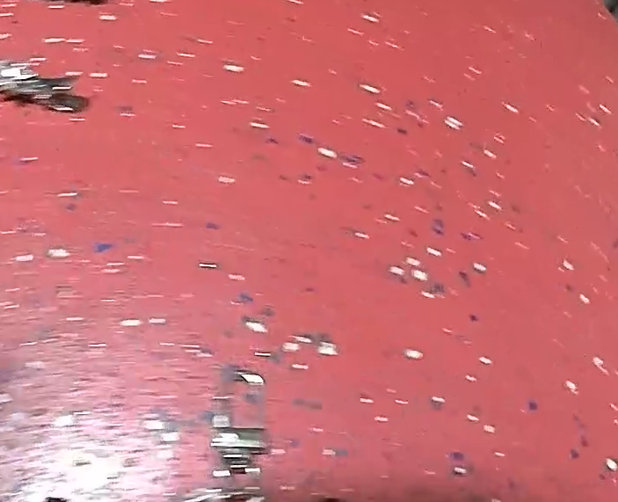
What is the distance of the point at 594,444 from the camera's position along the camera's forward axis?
148 mm

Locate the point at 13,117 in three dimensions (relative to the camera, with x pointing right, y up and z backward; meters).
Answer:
(-0.101, 0.053, -0.170)

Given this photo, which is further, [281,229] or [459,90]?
[459,90]

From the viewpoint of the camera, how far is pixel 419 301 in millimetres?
159

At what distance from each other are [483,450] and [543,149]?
134 mm

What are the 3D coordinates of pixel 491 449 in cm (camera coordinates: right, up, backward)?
(5.4, -5.2, -14.0)

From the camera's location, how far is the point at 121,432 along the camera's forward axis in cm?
12.1

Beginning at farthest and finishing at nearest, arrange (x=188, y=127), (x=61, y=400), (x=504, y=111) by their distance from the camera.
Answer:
(x=504, y=111) > (x=188, y=127) > (x=61, y=400)

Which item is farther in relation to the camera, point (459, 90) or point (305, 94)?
point (459, 90)

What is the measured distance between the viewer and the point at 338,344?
14.6 cm

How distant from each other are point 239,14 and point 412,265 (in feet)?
0.442

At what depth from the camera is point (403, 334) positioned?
152 mm

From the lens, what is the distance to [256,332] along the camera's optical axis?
14.3 centimetres

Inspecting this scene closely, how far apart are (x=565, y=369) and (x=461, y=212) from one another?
0.204 feet

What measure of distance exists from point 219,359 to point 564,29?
11.46 inches

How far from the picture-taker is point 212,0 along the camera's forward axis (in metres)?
0.225

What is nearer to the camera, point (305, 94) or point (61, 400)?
point (61, 400)

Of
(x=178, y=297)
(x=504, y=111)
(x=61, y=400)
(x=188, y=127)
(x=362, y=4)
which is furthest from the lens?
(x=362, y=4)

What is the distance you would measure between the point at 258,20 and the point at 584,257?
160mm

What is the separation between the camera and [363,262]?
0.532 feet

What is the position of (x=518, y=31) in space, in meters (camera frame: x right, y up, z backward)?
(0.119, 0.125, -0.267)

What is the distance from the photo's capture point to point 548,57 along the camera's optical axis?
0.259 metres
